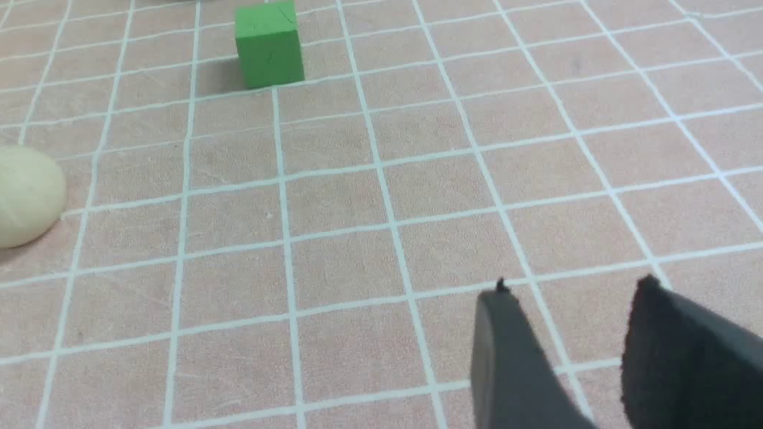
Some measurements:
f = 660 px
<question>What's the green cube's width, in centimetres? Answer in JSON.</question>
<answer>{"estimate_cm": 3.5}</answer>
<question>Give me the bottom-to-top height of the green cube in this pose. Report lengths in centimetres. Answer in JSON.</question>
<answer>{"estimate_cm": 3.4}</answer>
